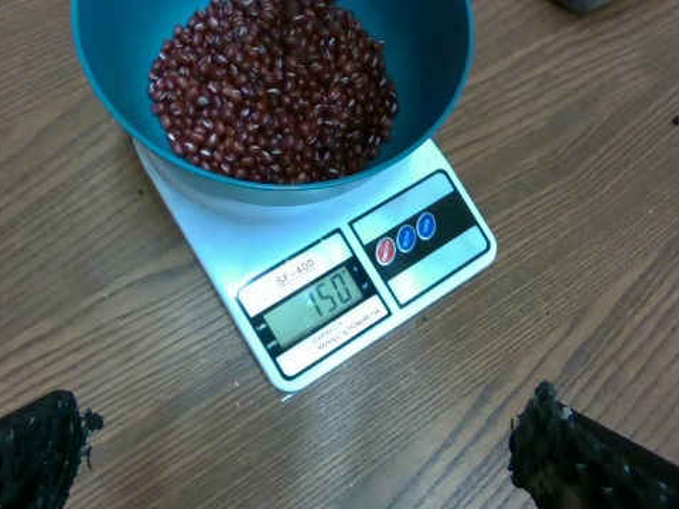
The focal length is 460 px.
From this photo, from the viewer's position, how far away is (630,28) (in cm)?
35.4

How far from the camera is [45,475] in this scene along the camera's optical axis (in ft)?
0.26

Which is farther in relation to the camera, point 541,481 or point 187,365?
point 187,365

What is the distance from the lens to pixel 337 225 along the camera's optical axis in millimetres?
255

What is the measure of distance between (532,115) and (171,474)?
0.31 metres

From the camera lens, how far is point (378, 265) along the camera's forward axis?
256 mm

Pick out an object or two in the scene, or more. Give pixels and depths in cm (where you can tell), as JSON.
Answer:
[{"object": "beans", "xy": [272, 92], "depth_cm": 22.6}, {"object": "bowl", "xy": [109, 57], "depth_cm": 19.3}, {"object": "scale", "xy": [412, 262], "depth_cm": 26.1}, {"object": "display window", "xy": [314, 300]}]

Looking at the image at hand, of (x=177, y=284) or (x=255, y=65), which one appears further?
(x=177, y=284)

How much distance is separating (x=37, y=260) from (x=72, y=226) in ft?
0.09

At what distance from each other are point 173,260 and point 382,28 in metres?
0.17

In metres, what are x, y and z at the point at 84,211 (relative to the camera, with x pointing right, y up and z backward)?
(-0.147, 0.025, -0.255)

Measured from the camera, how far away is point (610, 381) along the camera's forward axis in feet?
0.92

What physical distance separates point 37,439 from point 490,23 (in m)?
0.36

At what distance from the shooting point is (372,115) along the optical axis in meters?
0.24

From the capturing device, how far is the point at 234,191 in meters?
0.18

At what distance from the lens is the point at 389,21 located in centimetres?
24.7

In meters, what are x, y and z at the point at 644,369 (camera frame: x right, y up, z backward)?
(0.182, -0.069, -0.285)

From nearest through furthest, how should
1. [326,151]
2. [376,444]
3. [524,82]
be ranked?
1. [326,151]
2. [376,444]
3. [524,82]
